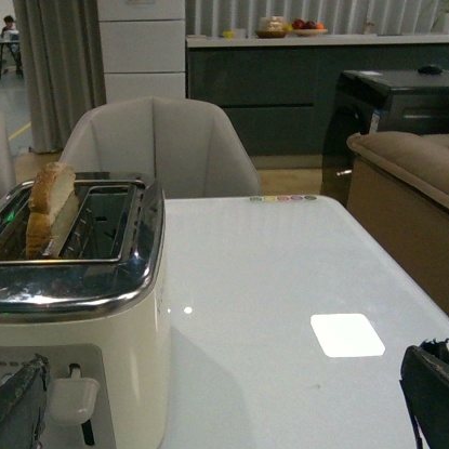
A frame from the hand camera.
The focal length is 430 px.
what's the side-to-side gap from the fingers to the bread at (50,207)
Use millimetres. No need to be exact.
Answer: 104 mm to the left
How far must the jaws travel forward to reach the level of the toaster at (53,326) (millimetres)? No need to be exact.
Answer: ~120 mm
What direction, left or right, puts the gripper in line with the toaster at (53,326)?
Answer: left
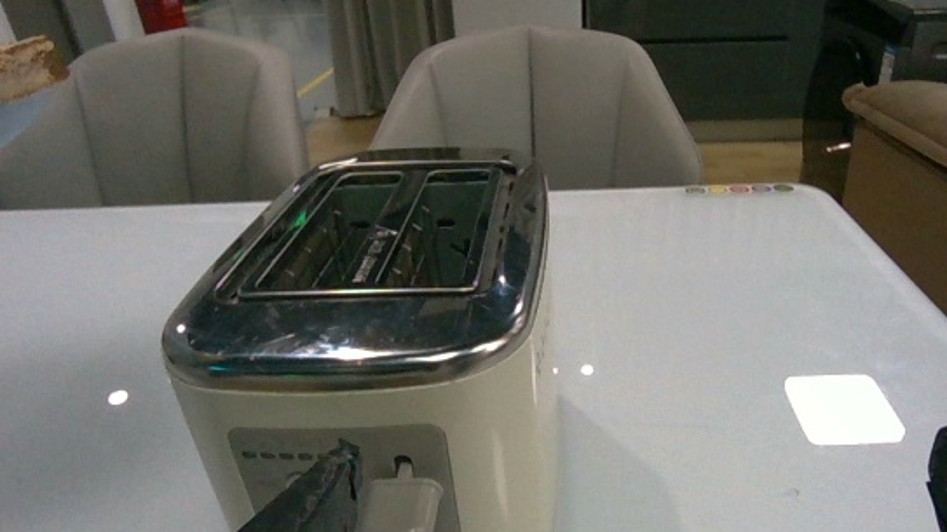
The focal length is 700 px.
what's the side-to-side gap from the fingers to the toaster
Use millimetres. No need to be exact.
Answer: 74 mm to the left
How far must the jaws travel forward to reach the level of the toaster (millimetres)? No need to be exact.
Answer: ~122 mm
